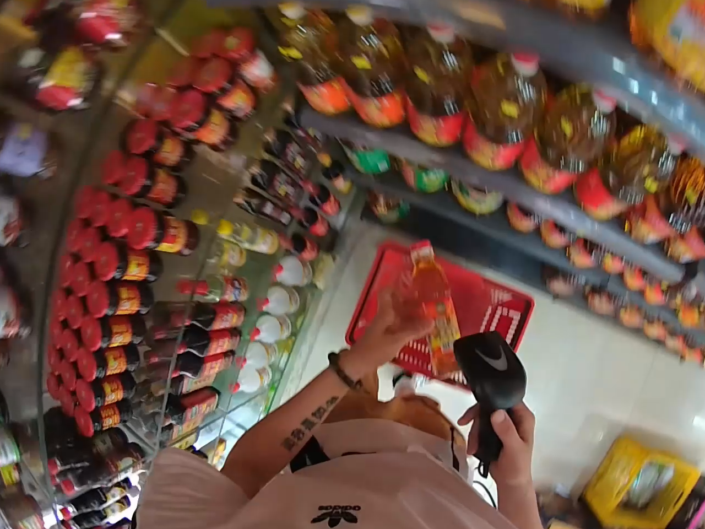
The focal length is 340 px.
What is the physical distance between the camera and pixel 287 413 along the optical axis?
0.460m

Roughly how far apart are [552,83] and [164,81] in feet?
2.017

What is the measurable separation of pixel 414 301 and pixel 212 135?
0.431 m

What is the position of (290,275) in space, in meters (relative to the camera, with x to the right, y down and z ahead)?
(-0.197, 0.035, 1.056)

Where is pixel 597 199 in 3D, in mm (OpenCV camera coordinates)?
(417, -114, 461)

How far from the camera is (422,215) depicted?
1323mm

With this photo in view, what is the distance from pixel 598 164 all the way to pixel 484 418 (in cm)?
42.9

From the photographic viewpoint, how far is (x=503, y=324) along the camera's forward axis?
1016 mm

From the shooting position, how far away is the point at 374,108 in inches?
21.66

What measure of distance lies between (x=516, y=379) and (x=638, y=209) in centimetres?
40.2

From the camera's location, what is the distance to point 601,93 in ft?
0.958

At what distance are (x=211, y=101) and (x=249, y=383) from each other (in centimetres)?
92.8

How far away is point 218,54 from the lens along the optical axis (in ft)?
1.510

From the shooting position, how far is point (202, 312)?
68.8cm

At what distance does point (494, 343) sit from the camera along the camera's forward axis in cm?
36.2

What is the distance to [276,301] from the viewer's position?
1.068 m

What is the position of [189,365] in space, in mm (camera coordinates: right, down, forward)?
(-391, 238, 716)
